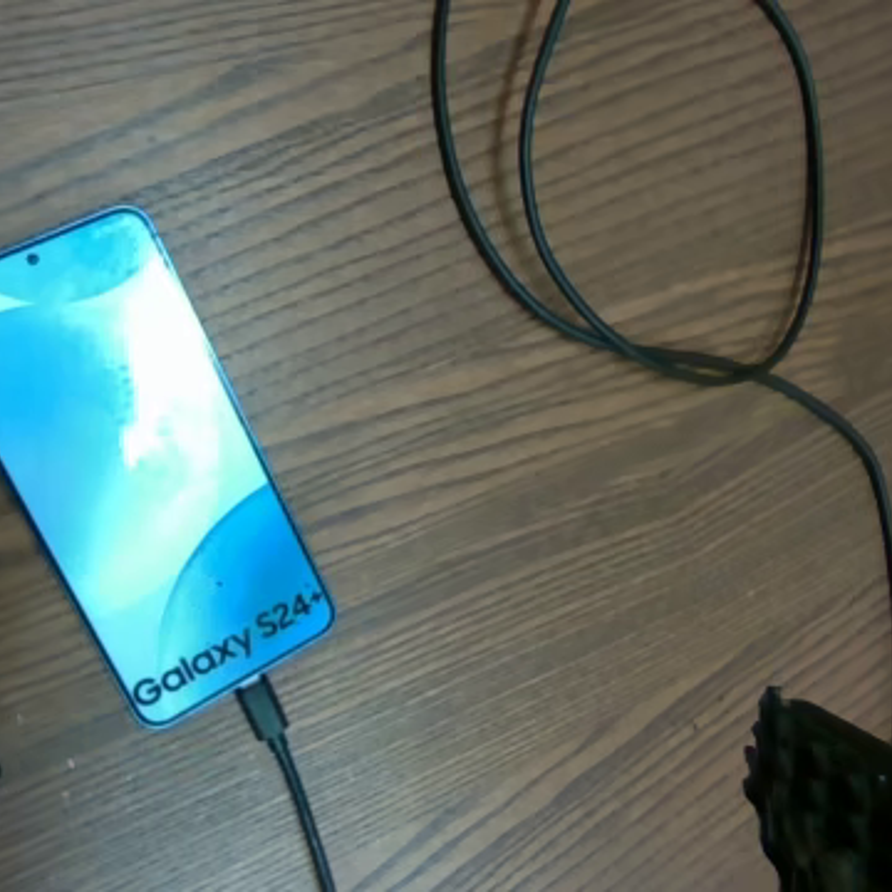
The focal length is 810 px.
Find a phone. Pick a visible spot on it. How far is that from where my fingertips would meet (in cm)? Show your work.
Where the fingertips would meet: pixel (370, 732), depth: about 9.5 cm
Phone: pixel (60, 325), depth: about 24.8 cm
Ahead = object depth - fingertip depth = 24.8 - 9.5 = 15.3 cm
Right of the fingertips: about -9.7 cm
Down from the fingertips: about -7.1 cm
Total distance = sqrt(ahead^2 + right^2 + down^2) = sqrt(15.3^2 + (-9.7)^2 + (-7.1)^2) = 19.5 cm
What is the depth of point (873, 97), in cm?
37.3
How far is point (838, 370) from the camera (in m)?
0.373
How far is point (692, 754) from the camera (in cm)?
35.3
